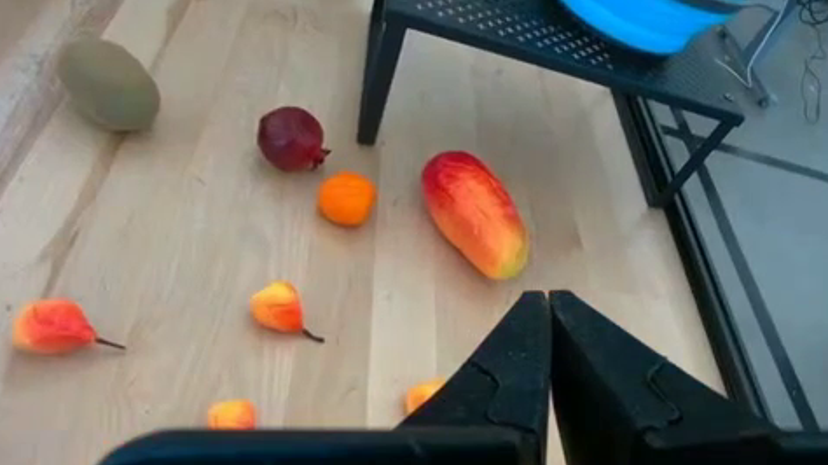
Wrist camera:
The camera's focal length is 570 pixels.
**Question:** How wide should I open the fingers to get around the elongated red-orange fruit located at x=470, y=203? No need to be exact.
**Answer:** 58 millimeters

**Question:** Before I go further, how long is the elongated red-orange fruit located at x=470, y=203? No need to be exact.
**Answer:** 111 millimeters

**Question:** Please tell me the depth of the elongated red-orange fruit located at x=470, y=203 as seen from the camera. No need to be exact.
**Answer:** 430 millimeters

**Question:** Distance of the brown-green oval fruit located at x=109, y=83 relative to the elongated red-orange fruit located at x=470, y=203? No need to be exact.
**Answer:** 262 millimeters

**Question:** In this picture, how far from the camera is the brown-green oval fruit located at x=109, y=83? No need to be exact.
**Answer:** 379 millimeters

